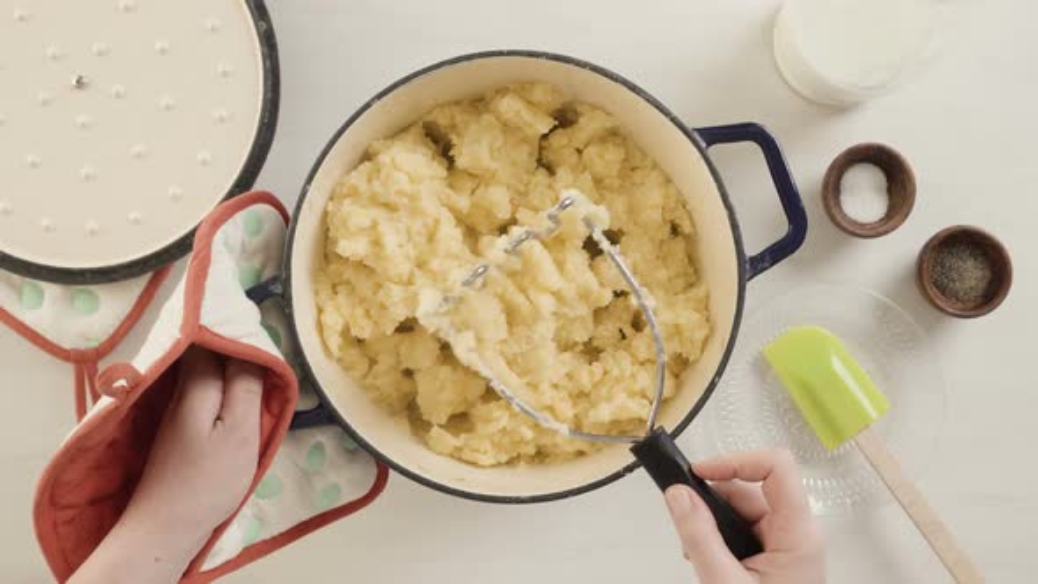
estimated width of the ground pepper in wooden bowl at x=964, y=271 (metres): 0.060
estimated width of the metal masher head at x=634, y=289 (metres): 0.130
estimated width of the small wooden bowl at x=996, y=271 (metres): 0.060
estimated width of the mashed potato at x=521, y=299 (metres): 0.220
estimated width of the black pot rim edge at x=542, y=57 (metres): 0.251
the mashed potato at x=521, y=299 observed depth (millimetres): 808
